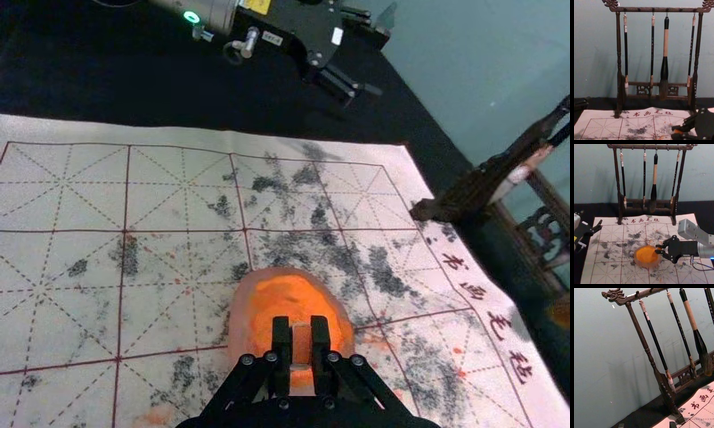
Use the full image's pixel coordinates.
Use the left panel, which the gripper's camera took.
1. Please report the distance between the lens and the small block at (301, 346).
15.8 centimetres
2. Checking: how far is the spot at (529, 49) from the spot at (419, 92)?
18.2 centimetres
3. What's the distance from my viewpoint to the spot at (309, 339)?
15.8 centimetres
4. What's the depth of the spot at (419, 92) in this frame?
60.0 centimetres
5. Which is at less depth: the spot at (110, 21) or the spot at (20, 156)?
The spot at (20, 156)
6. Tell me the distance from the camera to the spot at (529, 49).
43.3 centimetres
